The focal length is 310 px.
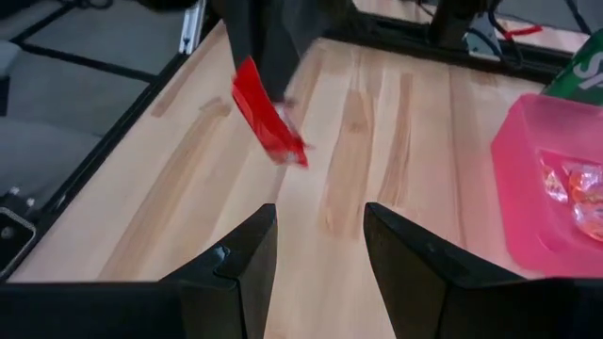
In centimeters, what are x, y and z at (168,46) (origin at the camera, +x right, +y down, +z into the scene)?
(-19.8, -18.2, 45.9)

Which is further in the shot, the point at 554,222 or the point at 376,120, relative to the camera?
the point at 376,120

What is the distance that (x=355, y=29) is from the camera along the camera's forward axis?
469 millimetres

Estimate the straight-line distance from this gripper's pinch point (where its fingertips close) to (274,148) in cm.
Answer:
3.8

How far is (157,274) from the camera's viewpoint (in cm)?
25.7

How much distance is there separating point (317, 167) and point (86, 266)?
0.231 meters

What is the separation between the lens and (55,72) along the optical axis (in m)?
1.718

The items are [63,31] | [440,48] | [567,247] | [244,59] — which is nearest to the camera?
[244,59]

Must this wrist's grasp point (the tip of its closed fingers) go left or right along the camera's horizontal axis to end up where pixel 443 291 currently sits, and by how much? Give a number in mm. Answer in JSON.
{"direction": "right", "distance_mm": 18}

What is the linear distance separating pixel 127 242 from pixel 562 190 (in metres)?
0.443

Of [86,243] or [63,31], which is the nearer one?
[86,243]

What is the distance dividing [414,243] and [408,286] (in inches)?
0.44

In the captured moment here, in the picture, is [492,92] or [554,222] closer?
[554,222]

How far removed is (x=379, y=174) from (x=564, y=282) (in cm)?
30.4

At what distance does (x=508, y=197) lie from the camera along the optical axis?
12.26 inches

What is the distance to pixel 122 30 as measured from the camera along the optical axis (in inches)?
78.34

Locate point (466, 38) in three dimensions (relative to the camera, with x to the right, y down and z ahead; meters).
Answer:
(0.249, -0.193, 0.453)

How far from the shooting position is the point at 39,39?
1899 millimetres

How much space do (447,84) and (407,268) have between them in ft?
1.428

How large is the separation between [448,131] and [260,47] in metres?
0.315

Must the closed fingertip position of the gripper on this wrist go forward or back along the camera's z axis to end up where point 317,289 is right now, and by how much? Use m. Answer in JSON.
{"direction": "forward", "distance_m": 0.150}

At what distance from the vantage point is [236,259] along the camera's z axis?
0.066m

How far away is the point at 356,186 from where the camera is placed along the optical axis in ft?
1.063

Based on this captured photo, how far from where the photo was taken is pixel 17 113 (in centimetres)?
152.2

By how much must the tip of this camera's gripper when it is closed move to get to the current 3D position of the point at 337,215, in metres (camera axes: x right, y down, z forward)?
(0.027, 0.028, 0.193)

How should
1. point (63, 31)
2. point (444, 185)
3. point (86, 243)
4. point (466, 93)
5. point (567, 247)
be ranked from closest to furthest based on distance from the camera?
point (567, 247) < point (86, 243) < point (444, 185) < point (466, 93) < point (63, 31)

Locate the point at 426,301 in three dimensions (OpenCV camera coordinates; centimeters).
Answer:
(2.8, 3.0, 6.8)
